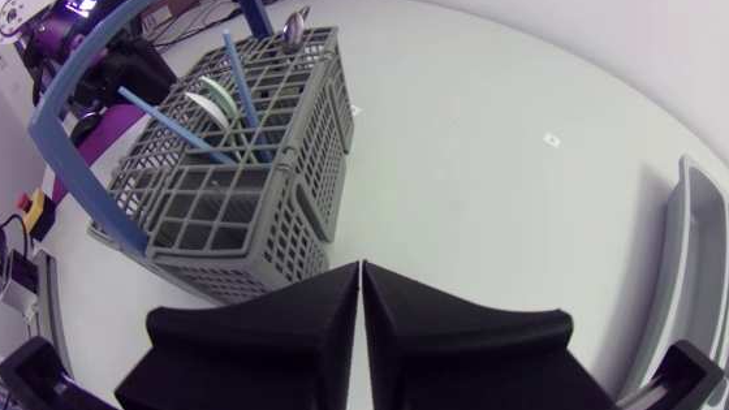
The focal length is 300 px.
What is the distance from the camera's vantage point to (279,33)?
230 millimetres

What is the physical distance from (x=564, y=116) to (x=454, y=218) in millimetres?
213

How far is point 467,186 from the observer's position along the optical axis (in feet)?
0.848

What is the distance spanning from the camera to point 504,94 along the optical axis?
12.78 inches

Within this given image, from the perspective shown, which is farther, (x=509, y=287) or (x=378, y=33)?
(x=378, y=33)

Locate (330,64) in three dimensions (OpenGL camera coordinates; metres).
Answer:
(-0.026, 0.107, -0.206)

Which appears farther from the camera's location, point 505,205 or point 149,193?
point 505,205

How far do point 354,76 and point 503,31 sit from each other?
29.8cm

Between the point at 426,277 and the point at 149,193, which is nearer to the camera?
the point at 149,193

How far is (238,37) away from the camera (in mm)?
564

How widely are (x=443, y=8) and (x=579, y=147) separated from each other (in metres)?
0.426

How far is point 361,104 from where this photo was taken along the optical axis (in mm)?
343

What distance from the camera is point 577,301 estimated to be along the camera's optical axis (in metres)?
0.184

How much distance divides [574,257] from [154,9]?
7.805 ft

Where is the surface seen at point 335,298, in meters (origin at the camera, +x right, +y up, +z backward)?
(-0.007, -0.021, -0.065)

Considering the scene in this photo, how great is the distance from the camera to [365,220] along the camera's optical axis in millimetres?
254

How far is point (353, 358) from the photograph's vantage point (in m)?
0.191
